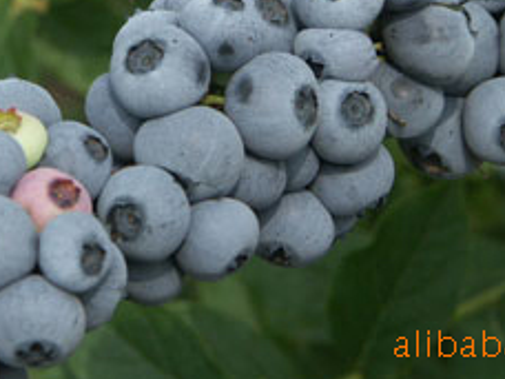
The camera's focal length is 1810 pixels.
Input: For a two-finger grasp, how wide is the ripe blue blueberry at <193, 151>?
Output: 15mm
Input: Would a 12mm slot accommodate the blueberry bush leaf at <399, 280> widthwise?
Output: No
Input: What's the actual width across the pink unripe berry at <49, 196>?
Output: 11mm
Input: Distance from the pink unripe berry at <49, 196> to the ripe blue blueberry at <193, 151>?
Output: 21mm
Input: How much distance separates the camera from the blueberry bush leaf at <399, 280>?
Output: 370mm
